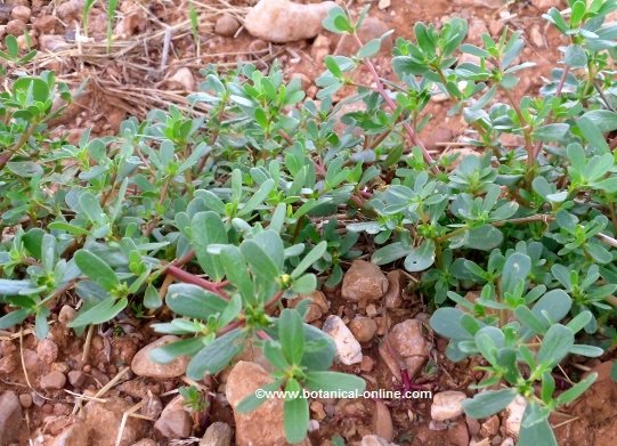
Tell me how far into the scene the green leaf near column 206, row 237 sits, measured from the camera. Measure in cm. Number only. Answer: 36.0
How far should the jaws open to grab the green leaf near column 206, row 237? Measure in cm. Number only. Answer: 1.1
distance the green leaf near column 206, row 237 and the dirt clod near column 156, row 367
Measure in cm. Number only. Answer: 7.3
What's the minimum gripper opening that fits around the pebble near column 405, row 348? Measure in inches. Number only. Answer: 0.7
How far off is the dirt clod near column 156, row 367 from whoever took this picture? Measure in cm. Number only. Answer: 40.7
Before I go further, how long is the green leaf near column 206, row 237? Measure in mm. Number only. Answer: 23
